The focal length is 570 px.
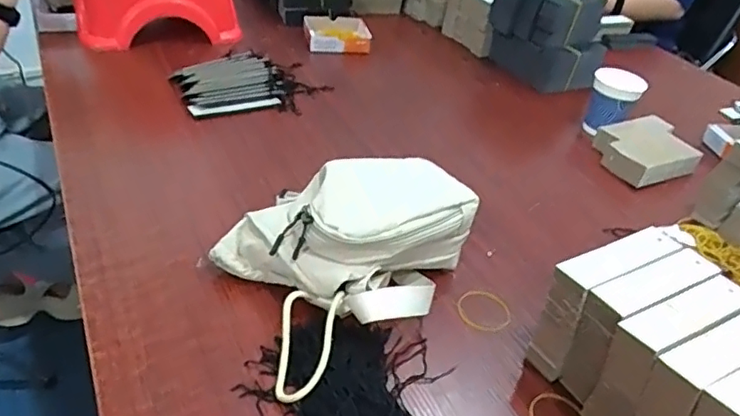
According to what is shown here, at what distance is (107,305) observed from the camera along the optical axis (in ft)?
1.59

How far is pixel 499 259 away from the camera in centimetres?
61.4

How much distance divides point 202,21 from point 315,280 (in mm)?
626

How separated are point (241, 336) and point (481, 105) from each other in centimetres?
65.6

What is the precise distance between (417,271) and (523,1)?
1.901 feet

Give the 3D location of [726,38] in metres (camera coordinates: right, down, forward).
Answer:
(1.082, -0.513, 1.723)

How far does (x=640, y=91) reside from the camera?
2.686 feet

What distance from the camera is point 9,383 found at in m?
1.16

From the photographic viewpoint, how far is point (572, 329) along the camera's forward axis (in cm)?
45.2

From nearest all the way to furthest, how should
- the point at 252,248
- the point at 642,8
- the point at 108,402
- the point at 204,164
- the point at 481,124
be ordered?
the point at 108,402 < the point at 252,248 < the point at 204,164 < the point at 481,124 < the point at 642,8

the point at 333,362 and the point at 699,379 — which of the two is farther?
the point at 333,362

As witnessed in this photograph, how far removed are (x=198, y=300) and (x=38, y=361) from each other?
0.99m

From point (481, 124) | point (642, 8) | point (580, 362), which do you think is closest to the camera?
point (580, 362)

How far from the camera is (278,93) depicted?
0.83m

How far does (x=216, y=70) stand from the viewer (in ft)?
2.72

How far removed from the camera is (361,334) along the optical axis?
0.49 m

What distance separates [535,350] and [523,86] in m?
0.64

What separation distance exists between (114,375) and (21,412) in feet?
2.92

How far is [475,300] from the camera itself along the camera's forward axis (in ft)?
1.80

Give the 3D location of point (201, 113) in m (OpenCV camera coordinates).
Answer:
(-0.228, -0.128, 0.767)

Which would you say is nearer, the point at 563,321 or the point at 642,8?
the point at 563,321

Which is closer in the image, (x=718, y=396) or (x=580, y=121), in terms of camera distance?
(x=718, y=396)

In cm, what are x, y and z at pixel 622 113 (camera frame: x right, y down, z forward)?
(36.7, -13.7, 82.7)
